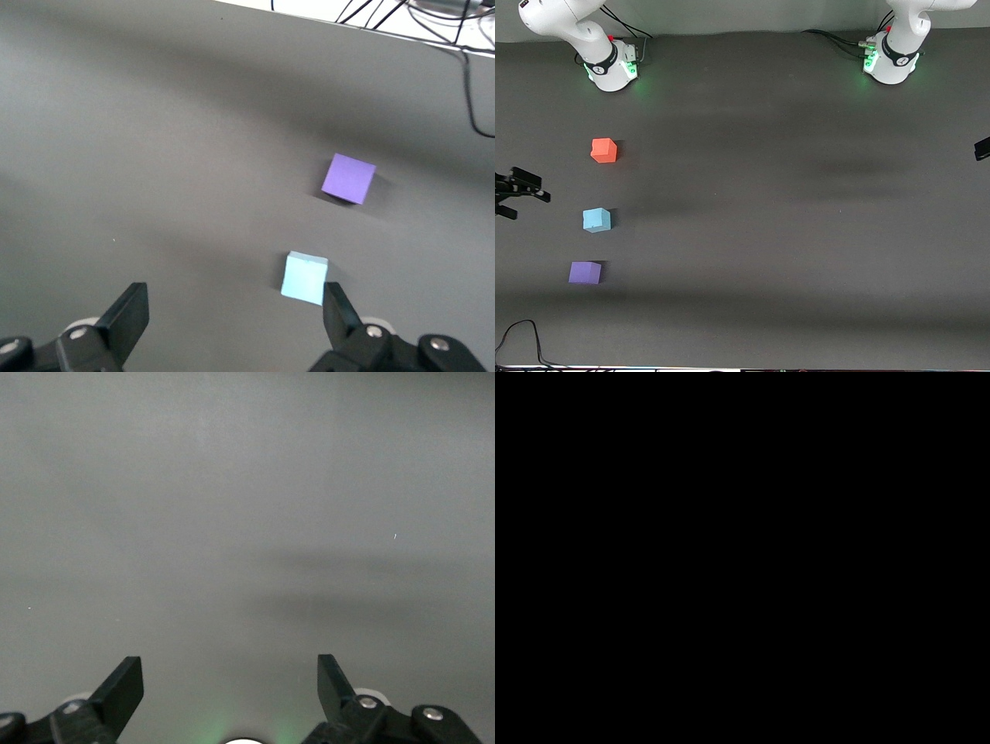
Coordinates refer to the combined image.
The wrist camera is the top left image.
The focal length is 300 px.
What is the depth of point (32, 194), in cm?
65.7
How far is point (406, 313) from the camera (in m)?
0.47
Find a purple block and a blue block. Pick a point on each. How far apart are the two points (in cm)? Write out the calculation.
Purple block: pixel (348, 177), depth ≈ 44.7 cm
Blue block: pixel (304, 277), depth ≈ 45.2 cm
Difference in the image plane ≈ 16.4 cm
Depth difference = 45.2 - 44.7 = 0.5 cm
Total distance = √(difference in the image plane² + depth difference²) = √(16.4² + 0.5²) = 16.4 cm
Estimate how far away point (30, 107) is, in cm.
67.7
